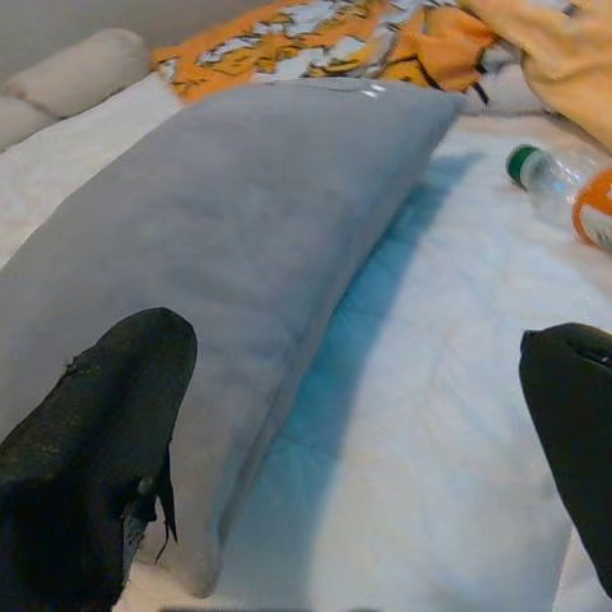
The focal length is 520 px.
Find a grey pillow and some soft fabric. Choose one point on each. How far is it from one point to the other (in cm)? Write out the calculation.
Grey pillow: at (239, 219), depth: about 28.1 cm
Soft fabric: at (109, 51), depth: about 101.9 cm
Offset in the image plane: about 58.3 cm
Depth offset = 101.9 - 28.1 = 73.8 cm
Total distance = sqrt(offset in the image plane^2 + depth offset^2) = sqrt(58.3^2 + 73.8^2) = 94.0 cm
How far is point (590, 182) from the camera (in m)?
0.341
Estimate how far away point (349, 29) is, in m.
0.816
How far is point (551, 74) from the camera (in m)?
0.445
